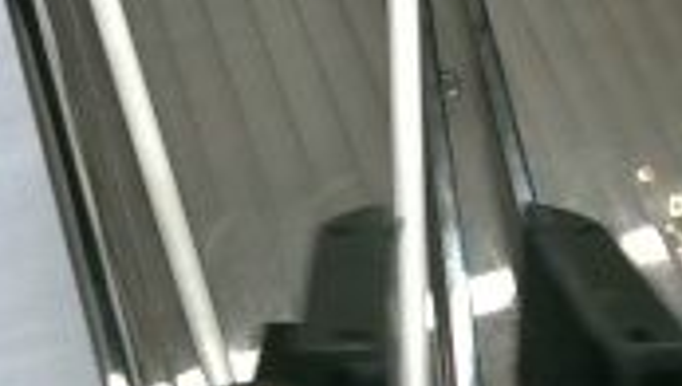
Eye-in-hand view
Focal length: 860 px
Q1. Tell me how far into the scene the point at (203, 348) sits, measured from the camera. A rough figure will do.
A1. About 17 centimeters.

Q2. Quick one: depth of the point at (273, 45)? A rough figure will do.
A2. Approximately 20 centimeters.

Q3. Along the viewing direction, how far away is the point at (597, 37)? A rough figure will do.
A3. Roughly 20 centimeters.

Q4. Checking: how far is the point at (132, 171) from my camera right now? A rough figure will do.
A4. Approximately 18 centimeters.

